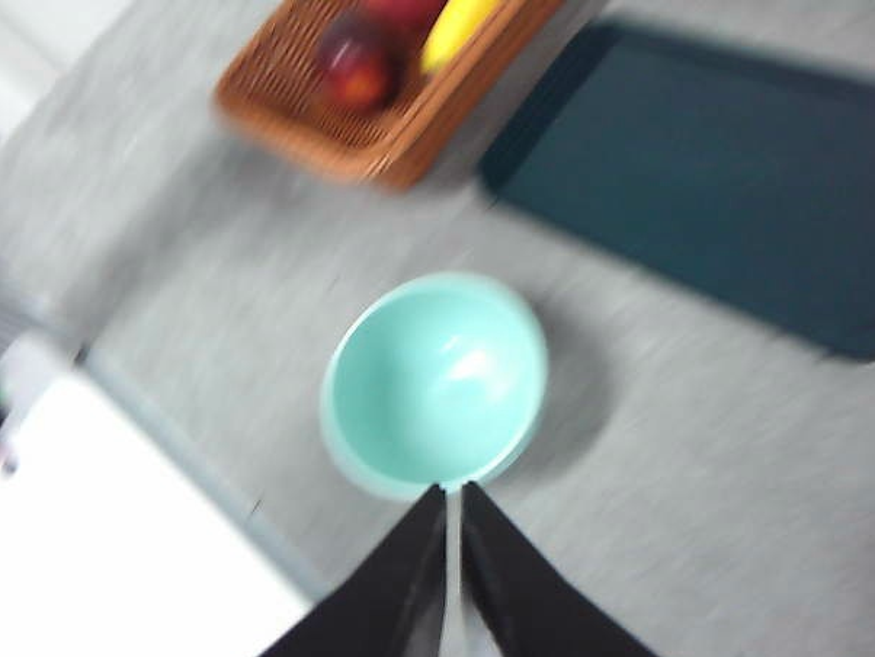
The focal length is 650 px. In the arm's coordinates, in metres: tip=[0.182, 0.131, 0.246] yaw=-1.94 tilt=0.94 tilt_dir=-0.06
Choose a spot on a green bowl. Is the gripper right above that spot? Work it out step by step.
Green bowl: at (435, 383)
Going straight down, the gripper lands at: (632, 632)
Offset right in the image ≈ -0.094 m
Offset up in the image ≈ 0.134 m
Image right, in the arm's axes = (cos(yaw), sin(yaw)) = (cos(-1.94), sin(-1.94)) = (-0.361, -0.933)
Image up, in the arm's axes = (-sin(yaw), cos(yaw)) = (0.933, -0.361)
Move = offset right · image right + offset up · image up = -0.094 · (-0.361, -0.933) + 0.134 · (0.933, -0.361) = (0.159, 0.039) m
Target = tip + move = (0.182, 0.131) + (0.159, 0.039) = (0.341, 0.170) m
Length of the move = √(0.159² + 0.039²) = 0.164 m
Lined up (within 0.02 m)? 0.164 ≥ 0.02, so no
